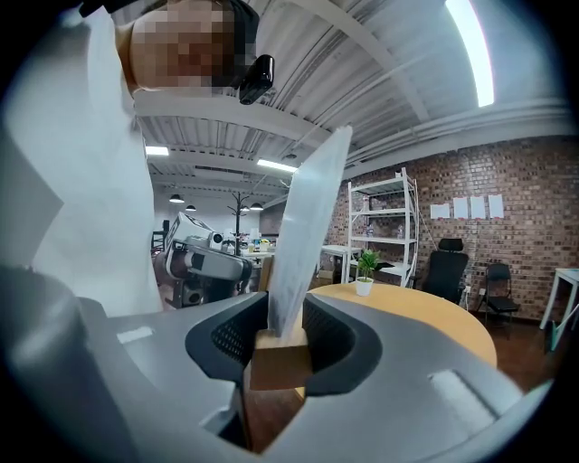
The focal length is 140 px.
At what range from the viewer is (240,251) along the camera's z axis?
220.4cm

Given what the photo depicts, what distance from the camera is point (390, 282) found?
6.853 feet

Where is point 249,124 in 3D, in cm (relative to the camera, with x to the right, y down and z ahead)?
(-58.8, -152.1, 167.9)

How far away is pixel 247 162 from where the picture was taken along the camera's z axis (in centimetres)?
341.0

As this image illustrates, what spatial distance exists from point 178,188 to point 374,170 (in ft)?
23.16

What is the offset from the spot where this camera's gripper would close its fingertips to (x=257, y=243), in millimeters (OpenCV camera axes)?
(-523, 204, 2111)

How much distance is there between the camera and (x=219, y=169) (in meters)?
3.50

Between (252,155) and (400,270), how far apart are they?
3899 mm

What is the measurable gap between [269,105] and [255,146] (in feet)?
4.21

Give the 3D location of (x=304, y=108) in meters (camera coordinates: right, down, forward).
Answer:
(0.236, -1.892, 1.738)

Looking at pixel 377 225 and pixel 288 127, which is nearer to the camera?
pixel 288 127

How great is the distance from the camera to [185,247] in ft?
0.59

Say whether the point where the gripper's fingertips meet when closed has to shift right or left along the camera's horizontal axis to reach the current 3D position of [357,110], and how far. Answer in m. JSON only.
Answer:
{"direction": "right", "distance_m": 1.085}

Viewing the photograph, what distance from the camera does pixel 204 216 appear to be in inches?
212.66

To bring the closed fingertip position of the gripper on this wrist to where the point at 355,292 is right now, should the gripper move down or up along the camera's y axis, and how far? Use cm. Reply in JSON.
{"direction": "down", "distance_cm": 38.0}

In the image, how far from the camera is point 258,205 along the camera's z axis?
514.0 centimetres

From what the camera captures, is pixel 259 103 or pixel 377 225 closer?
pixel 259 103

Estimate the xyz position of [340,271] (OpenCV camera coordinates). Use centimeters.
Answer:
(110.6, 94.4, 278.2)

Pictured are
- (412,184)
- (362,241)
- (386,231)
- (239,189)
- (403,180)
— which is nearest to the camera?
(403,180)

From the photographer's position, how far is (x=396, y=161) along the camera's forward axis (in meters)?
2.01

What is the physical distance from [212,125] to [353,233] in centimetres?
367.4

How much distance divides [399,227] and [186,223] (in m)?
2.38

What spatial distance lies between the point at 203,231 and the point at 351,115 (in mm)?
2684

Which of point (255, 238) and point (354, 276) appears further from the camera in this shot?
point (354, 276)

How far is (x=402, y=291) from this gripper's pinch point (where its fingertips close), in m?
1.06

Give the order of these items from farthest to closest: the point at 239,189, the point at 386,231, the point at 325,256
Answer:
the point at 239,189 > the point at 325,256 > the point at 386,231

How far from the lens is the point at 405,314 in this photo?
49.6cm
